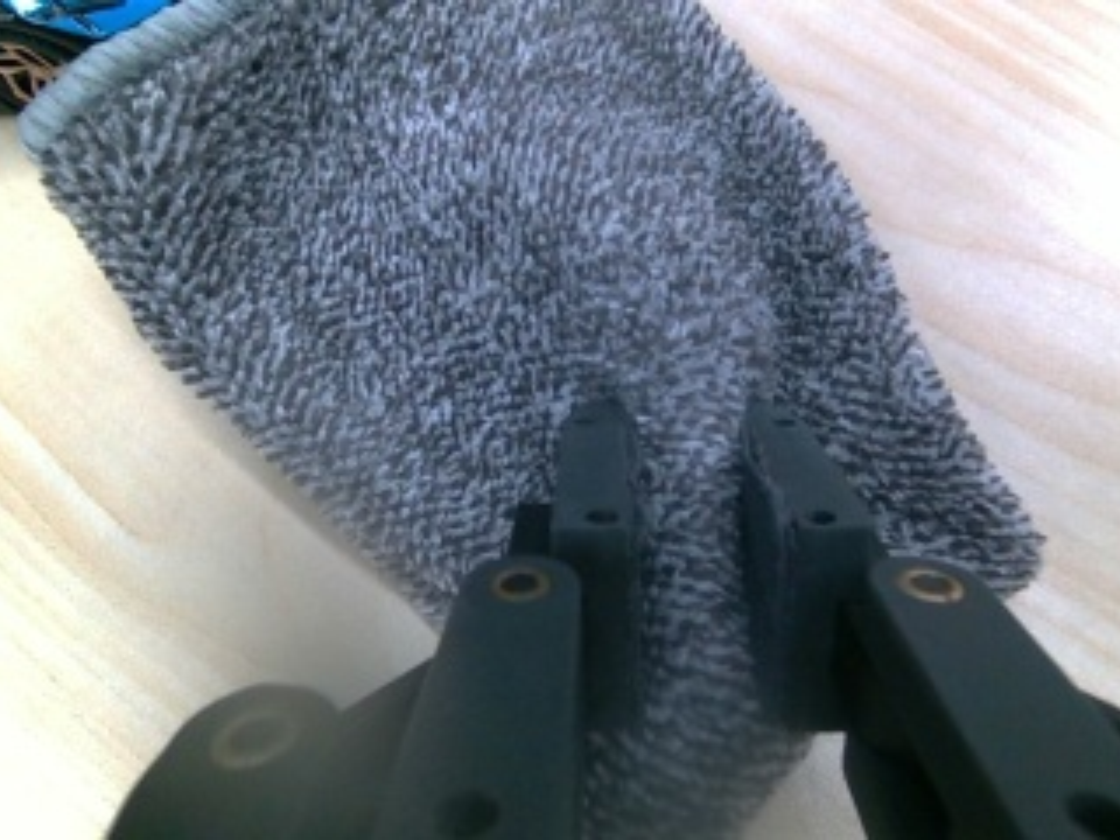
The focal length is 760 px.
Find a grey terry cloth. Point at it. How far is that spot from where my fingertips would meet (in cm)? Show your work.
Where the fingertips would meet: at (671, 463), depth ≈ 11.2 cm
Grey terry cloth: at (449, 218), depth ≈ 11.8 cm
Forward = object depth - fingertip depth = 11.8 - 11.2 = 0.6 cm
Right of the fingertips ≈ -3.4 cm
Down from the fingertips ≈ -3.8 cm
Straight-line distance = √(forward² + right² + down²) = √(0.6² + (-3.4)² + (-3.8)²) = 5.1 cm
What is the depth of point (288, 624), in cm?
12.1
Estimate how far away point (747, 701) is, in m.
0.087
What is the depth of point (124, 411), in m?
0.131
